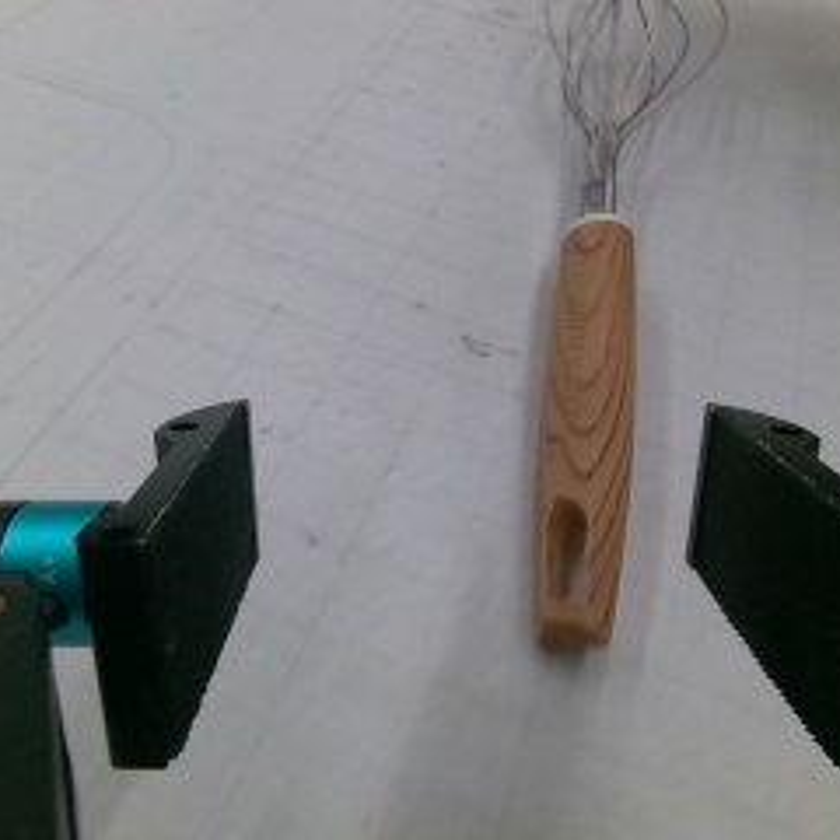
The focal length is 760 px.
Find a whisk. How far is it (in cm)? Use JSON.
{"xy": [631, 61], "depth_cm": 32.3}
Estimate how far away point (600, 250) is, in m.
0.207
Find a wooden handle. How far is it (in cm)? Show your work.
Location: (586, 463)
Opposite edges: (545, 430), (632, 435)
Apparent size = √((632 - 545)² + (435 - 430)²) = 87 px
Real size ≈ 2.0 cm
Distance from the camera = focal length × real size / apparent size = 760 × 2.0 / 87 = 17.5 cm
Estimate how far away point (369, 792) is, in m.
0.140
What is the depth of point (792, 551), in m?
0.084
